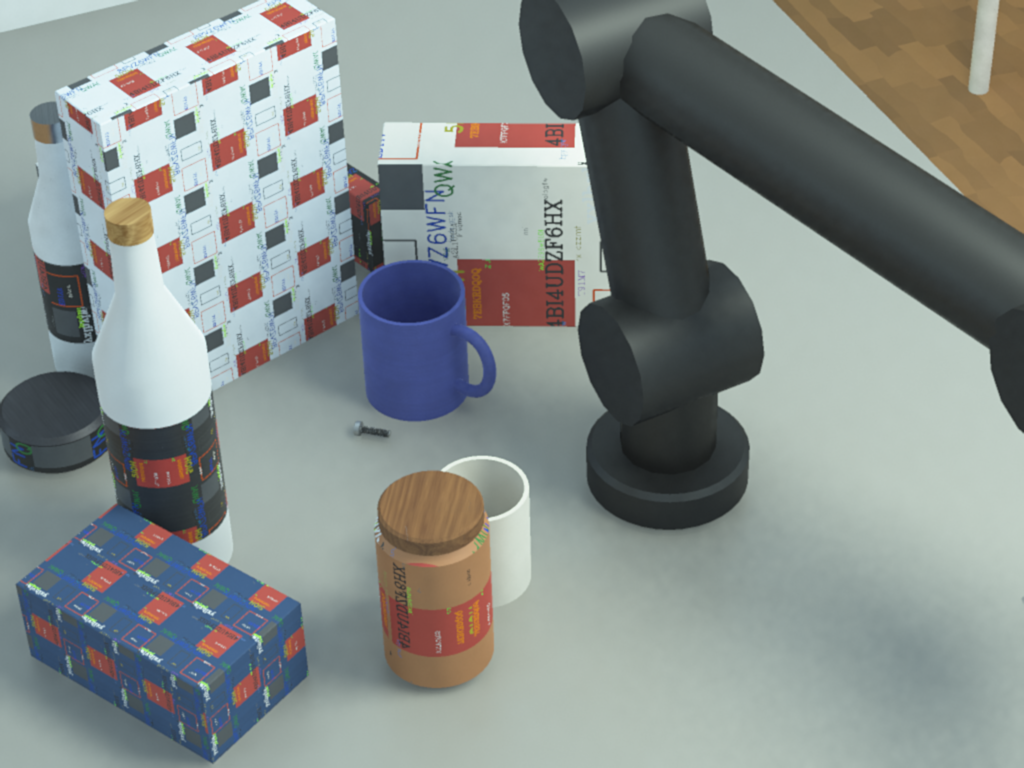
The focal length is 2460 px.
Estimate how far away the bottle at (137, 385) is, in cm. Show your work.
Real span ≈ 7.4 cm
Opposite edges: (98, 391), (209, 376)
Span in the image = √((209 − 98)² + (391 − 376)²) = 112 px
Depth = focal length × real span / span in the image = 2460 × 7.4 / 112 = 162.5 cm
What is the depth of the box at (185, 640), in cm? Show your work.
Real span ≈ 18.5 cm
Opposite edges: (47, 559), (282, 698)
Span in the image = √((282 − 47)² + (698 − 559)²) = 273 px
Depth = focal length × real span / span in the image = 2460 × 18.5 / 273 = 166.7 cm
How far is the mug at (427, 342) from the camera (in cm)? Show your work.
Real span ≈ 12.1 cm
Opposite edges: (421, 260), (434, 418)
Span in the image = √((434 − 421)² + (418 − 260)²) = 159 px
Depth = focal length × real span / span in the image = 2460 × 12.1 / 159 = 187.2 cm
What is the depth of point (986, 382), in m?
1.880
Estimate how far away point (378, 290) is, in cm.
186.3
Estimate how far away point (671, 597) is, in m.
1.712
